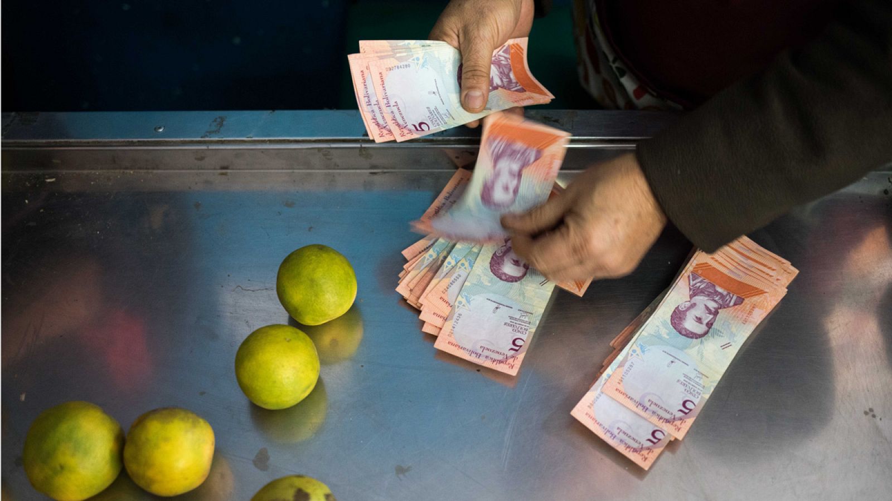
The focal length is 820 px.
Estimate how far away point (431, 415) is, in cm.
67.0
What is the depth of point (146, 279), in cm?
74.6
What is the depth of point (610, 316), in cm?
73.4
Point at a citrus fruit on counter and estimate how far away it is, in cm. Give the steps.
Location: (169, 451)
Endpoints: (127, 471), (212, 430)
Size in pixels = sqrt((212 - 127)^2 + (471 - 430)^2) = 94 px
Physical size: about 6.8 cm
Depth = focal length * physical size / size in pixels = 820 * 6.8 / 94 = 59.3 cm
